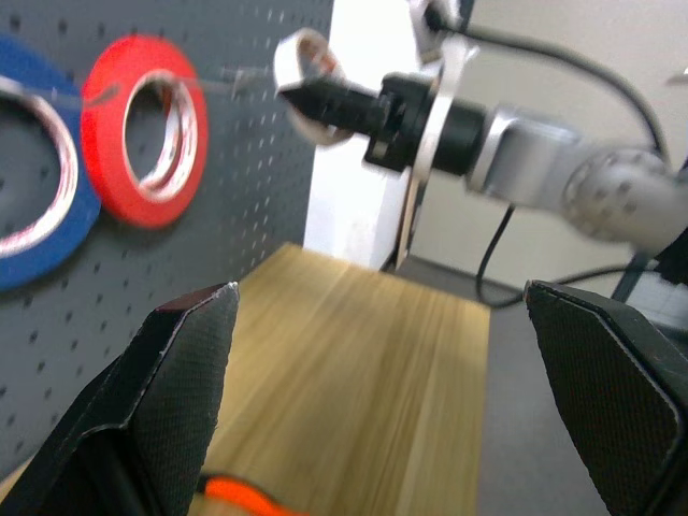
Pixel (40, 104) is how far from the camera?
Answer: roughly 21.2 cm
What depth would a depth sensor at the camera report for pixel (442, 327)?
Answer: roughly 48.7 cm
From where the camera stands, is pixel (622, 147) or pixel (372, 329) closer?
Answer: pixel (622, 147)
Depth estimate for pixel (333, 472), please.
Answer: roughly 30.7 cm
Figure out whether pixel (395, 325) or pixel (281, 438) is nearer the camera.
Answer: pixel (281, 438)
need distance pixel (442, 327) to pixel (40, 104)
Answer: roughly 41.3 cm
Between pixel (395, 325) and pixel (622, 147), how far is it?
Answer: roughly 29.3 cm
